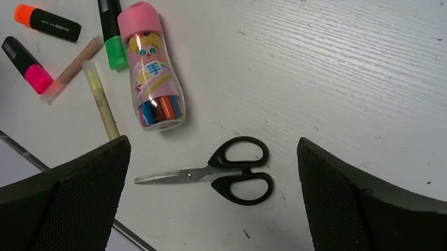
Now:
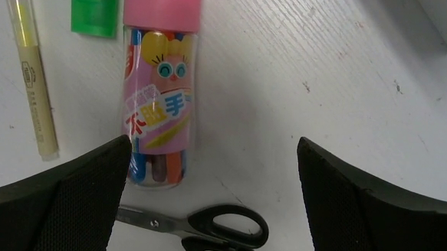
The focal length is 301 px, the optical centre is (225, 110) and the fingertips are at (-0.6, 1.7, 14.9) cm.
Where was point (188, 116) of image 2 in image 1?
[168, 76]
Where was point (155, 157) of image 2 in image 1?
[153, 103]
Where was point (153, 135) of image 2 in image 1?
[146, 88]
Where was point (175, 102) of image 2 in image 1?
[153, 67]
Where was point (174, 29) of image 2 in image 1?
[140, 30]
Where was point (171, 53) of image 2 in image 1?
[143, 42]
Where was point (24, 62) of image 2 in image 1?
[95, 97]
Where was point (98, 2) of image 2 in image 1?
[117, 47]
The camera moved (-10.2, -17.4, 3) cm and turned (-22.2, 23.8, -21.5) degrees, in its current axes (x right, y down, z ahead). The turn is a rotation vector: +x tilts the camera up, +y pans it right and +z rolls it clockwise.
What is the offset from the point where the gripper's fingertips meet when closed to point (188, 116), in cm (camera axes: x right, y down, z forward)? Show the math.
Match in image 1: (168, 76)
Lens distortion: small
With the camera's turn undone = (168, 76) rotated by (22.2, -23.8, 21.5) degrees = (48, -131)
Disparity in y = -131 - 116 = -247 px
Pixels from centre = -131 - 110 = -241 px
Depth = (focal length * move down - pixels from centre * move ahead) / disparity = (301 * (-17.4) - (-241) * 3) / (-247) = (-5237.4 - (-723)) / (-247) = -4514.4 / (-247) = 18.3 cm
Right of the camera = (x - centre x) * depth / focal length = (188 - 225) * 18.3 / 301 = -2.2 cm
Down from the camera = (y - centre y) * depth / focal length = (116 - 110) * 18.3 / 301 = 0.4 cm
From the fingertips = (right, down, depth) - fingertips = (-2.2, 0.4, 18.3) - (-0.6, 1.7, 14.9) = (-1.6, -1.3, 3.4) cm
Would closing now pinch that exact spot? no
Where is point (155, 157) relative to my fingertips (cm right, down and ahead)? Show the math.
Match in image 1: (153, 103)
Lens distortion: small
With the camera's turn undone = (153, 103) rotated by (22.2, -23.8, 21.5) degrees = (16, -104)
Disparity in y = -104 - 157 = -261 px
Pixels from centre = -104 - 110 = -214 px
Depth = (focal length * move down - pixels from centre * move ahead) / disparity = (301 * (-17.4) - (-214) * 3) / (-261) = (-5237.4 - (-642)) / (-261) = -4595.4 / (-261) = 17.6 cm
Right of the camera = (x - centre x) * depth / focal length = (155 - 225) * 17.6 / 301 = -4.1 cm
Down from the camera = (y - centre y) * depth / focal length = (157 - 110) * 17.6 / 301 = 2.7 cm
From the fingertips = (right, down, depth) - fingertips = (-4.1, 2.7, 17.6) - (-0.6, 1.7, 14.9) = (-3.5, 1.0, 2.7) cm
Would closing now pinch that exact spot? no
